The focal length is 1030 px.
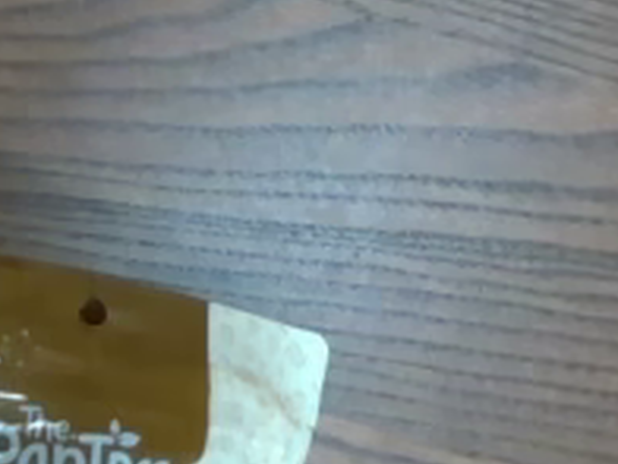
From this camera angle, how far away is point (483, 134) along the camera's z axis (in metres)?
0.32

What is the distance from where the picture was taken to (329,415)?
31.2 centimetres

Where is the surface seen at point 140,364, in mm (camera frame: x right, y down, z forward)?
(-45, 35, 264)

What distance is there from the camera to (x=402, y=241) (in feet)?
1.04

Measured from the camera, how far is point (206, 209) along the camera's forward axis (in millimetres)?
304

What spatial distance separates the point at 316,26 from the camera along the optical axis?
0.31 m

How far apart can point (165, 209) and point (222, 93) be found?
3.8 cm

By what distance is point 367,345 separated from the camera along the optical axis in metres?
0.32

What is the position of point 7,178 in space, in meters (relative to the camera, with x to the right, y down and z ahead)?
(-0.088, -0.016, 0.291)

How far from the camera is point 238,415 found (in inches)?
11.15

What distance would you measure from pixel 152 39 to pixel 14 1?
42mm

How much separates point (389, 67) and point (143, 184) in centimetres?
8.2

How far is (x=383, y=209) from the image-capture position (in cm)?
31.6

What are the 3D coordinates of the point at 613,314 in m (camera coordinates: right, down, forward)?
(0.091, 0.026, 0.333)

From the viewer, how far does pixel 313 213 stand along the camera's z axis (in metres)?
0.31
